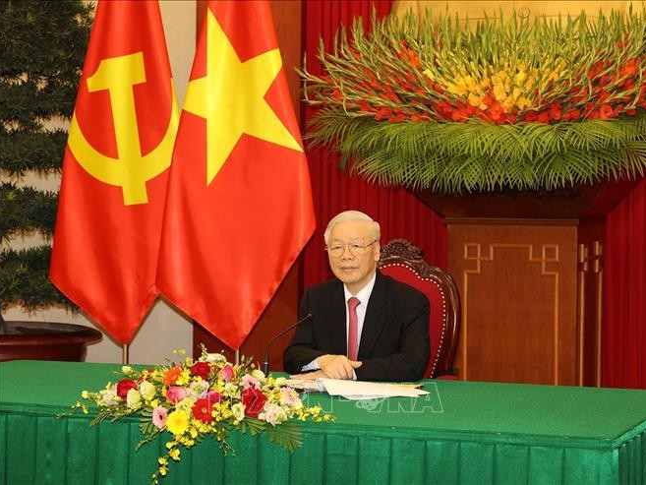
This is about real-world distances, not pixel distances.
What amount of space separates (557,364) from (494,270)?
0.43m

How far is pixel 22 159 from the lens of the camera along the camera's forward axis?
481 cm

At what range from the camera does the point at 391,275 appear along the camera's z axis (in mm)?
3898

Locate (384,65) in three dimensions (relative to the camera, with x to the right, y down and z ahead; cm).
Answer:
(20, -56, 337)

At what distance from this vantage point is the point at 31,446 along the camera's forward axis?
9.27 feet

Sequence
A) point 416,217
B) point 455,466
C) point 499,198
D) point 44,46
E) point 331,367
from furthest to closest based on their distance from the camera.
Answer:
point 416,217
point 44,46
point 499,198
point 331,367
point 455,466

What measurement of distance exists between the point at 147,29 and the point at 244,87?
1.98 feet

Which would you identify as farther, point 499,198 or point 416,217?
point 416,217

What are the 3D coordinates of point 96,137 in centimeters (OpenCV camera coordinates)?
(-108, -50, 507)

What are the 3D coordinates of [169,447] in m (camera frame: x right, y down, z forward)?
(-0.37, 0.49, 2.53)

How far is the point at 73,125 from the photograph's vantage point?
5005 mm

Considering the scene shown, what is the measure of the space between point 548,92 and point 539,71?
0.25 feet

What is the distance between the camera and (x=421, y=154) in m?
3.39

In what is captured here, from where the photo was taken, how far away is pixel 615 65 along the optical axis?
3111 mm

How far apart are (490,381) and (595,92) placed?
1.35 m

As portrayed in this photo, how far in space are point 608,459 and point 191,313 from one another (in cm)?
286

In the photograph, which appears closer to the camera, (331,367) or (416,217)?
(331,367)

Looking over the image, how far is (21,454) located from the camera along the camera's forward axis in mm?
2835

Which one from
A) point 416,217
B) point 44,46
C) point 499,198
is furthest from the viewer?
point 416,217

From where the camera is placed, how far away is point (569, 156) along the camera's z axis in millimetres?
3300

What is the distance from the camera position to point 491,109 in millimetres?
3220

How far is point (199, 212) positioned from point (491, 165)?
1969 mm

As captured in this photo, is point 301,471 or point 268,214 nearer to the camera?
point 301,471
